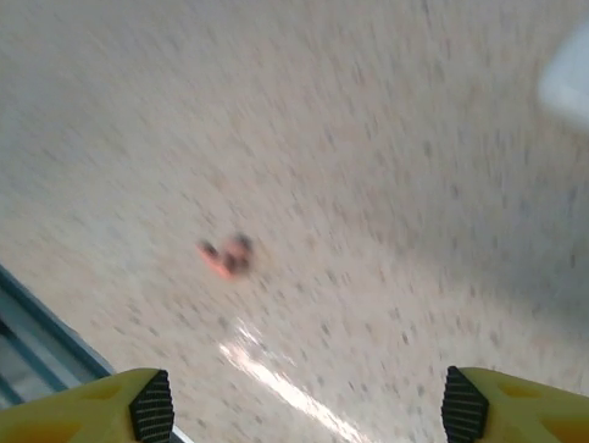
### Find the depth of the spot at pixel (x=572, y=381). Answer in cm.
18.2 centimetres, roughly.

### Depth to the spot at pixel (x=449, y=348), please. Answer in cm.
The camera is 20.3 centimetres from the spot at pixel (x=449, y=348).

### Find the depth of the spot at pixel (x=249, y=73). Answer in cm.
26.9 centimetres from the camera.

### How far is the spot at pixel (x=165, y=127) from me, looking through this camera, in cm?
It's 29.1 centimetres away.

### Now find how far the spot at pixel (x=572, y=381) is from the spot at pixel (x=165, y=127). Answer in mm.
approx 246 millimetres

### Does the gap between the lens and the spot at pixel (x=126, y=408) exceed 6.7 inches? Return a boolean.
false

